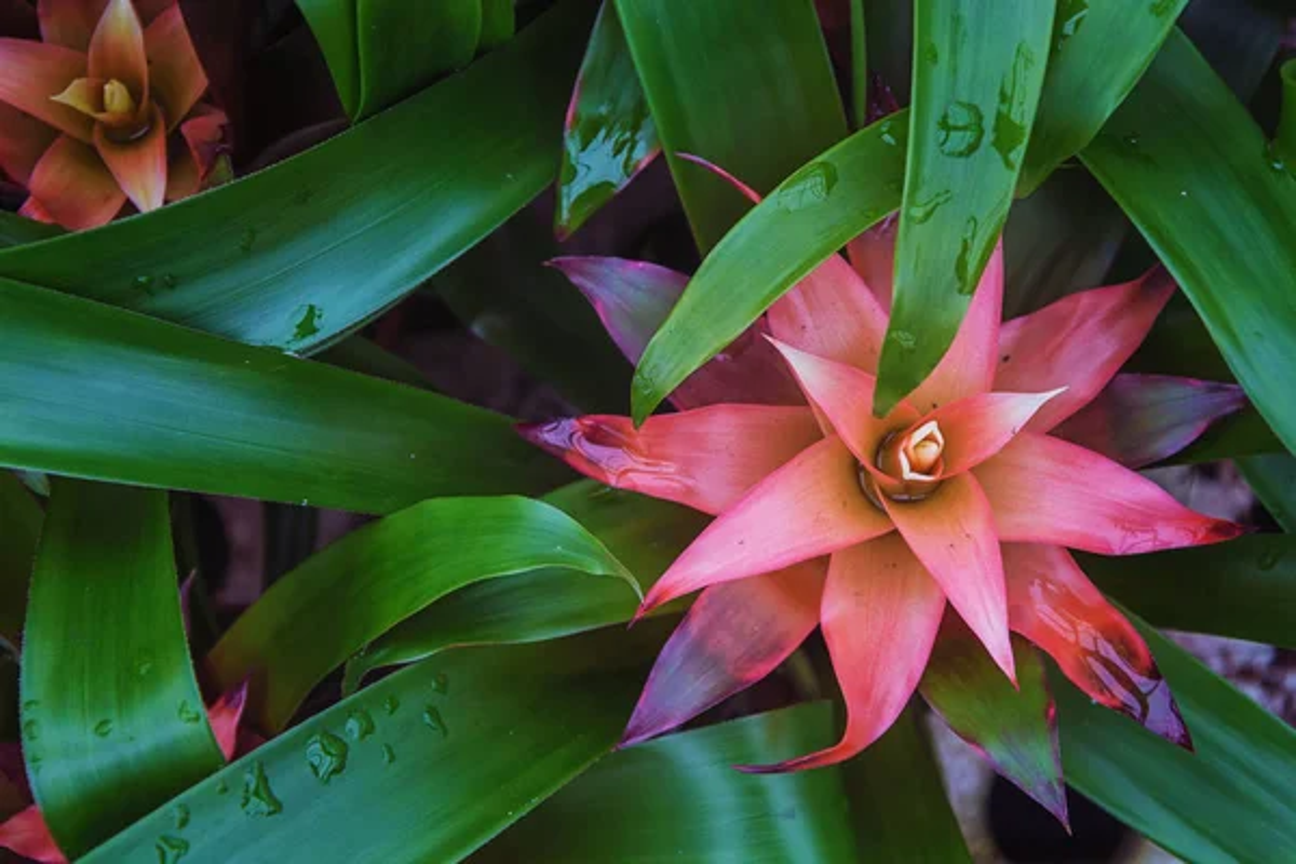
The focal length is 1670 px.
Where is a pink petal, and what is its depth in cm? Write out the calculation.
Pixel: (681, 450)
Edge pixels: (523, 437), (819, 437)
Size in pixels = 819 - 523 = 296 px
Real size ≈ 7.7 cm
Distance = focal length · real size / size in pixels = 1670 · 7.7 / 296 = 43.4 cm
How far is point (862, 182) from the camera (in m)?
0.41
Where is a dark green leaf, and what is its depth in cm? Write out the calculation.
Pixel: (389, 588)
Edge pixels: (208, 666), (562, 515)
Size in pixels = √((562 - 208)² + (666 - 515)²) = 385 px
Real size ≈ 10.0 cm
Distance = focal length · real size / size in pixels = 1670 · 10.0 / 385 = 43.4 cm
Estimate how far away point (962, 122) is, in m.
0.38
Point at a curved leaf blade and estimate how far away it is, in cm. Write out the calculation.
Pixel: (109, 666)
Edge pixels: (104, 489), (109, 834)
Size in pixels = √((109 - 104)² + (834 - 489)²) = 345 px
Real size ≈ 8.7 cm
Distance = focal length · real size / size in pixels = 1670 · 8.7 / 345 = 42.1 cm
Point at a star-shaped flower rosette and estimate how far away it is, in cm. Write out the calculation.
Pixel: (903, 506)
Edge pixels: (521, 428), (1227, 538)
Size in pixels = √((1227 - 521)² + (538 - 428)²) = 715 px
Real size ≈ 18.4 cm
Distance = focal length · real size / size in pixels = 1670 · 18.4 / 715 = 43.0 cm
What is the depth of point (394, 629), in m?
0.43
